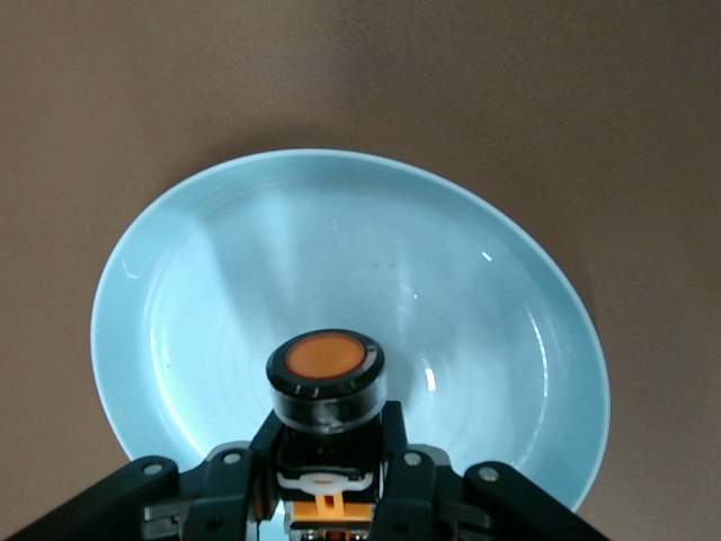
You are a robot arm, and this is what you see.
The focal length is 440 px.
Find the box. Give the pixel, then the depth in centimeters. No box in view, so I can't say.
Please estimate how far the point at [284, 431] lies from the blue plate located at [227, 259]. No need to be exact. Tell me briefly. Roughly 6 cm.
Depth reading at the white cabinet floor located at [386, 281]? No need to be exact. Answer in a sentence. I'd need a view that shows the white cabinet floor, and this one doesn't.
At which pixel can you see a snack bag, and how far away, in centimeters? No snack bag in view, so I can't say.
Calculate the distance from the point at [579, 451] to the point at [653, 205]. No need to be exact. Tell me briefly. Estimated: 8 cm.
